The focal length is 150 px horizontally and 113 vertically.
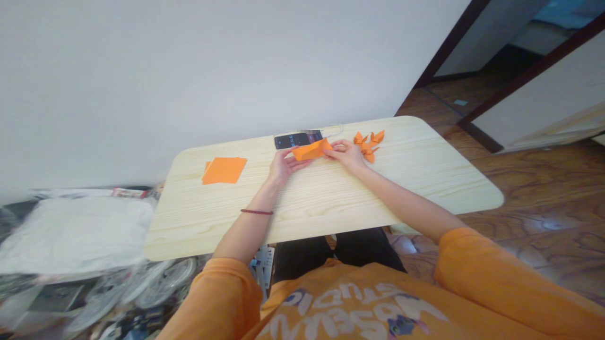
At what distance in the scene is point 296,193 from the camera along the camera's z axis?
0.357m

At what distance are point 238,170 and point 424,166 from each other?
48.6cm

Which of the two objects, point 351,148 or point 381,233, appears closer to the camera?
point 351,148

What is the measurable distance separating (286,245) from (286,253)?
0.077ft

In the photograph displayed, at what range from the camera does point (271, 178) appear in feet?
1.027

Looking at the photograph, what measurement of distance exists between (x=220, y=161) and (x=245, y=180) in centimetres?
11.8

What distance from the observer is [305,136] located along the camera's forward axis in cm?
45.8

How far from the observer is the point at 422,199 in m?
0.276

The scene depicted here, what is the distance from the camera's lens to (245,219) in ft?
0.928

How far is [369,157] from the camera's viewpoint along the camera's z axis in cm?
39.6

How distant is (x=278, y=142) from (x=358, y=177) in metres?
0.268

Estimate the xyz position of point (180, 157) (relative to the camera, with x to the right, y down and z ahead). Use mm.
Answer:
(-377, -58, 455)

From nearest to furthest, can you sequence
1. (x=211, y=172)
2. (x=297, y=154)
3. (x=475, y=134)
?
(x=297, y=154) → (x=211, y=172) → (x=475, y=134)

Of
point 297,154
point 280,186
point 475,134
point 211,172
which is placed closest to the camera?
point 280,186

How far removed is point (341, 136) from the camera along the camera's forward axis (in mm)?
458

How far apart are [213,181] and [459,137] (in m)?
1.877

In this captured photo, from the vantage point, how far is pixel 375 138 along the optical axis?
418 mm

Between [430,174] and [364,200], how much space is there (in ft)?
0.626

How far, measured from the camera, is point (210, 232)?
12.68 inches

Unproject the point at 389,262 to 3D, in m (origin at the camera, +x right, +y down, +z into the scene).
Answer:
(0.213, 0.307, 0.382)

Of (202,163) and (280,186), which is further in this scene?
(202,163)

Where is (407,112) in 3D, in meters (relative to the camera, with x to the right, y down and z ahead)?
(0.974, -0.752, 1.442)
